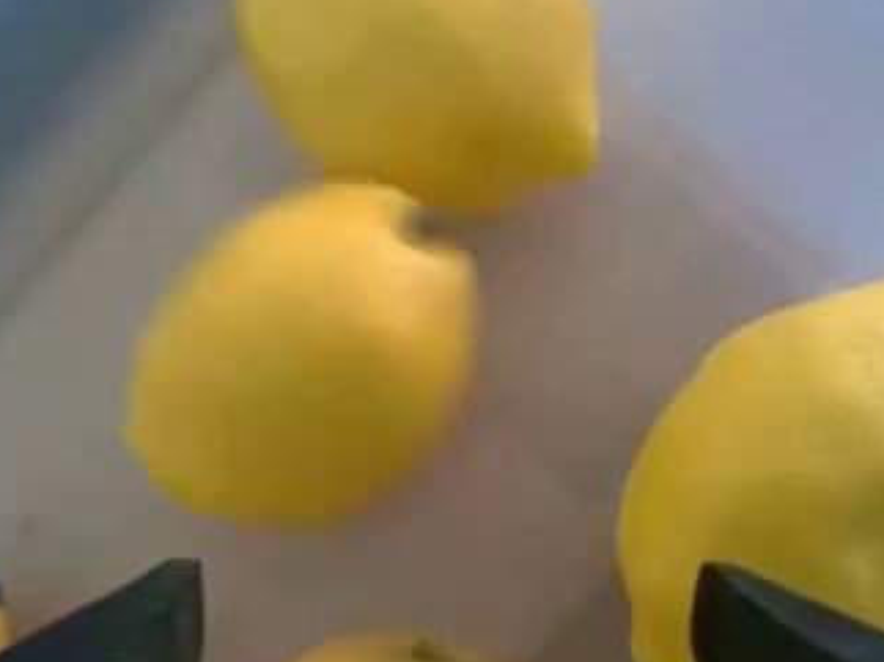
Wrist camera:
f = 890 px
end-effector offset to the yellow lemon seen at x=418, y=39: 0.4 cm to the left, 6.7 cm up, 4.9 cm forward
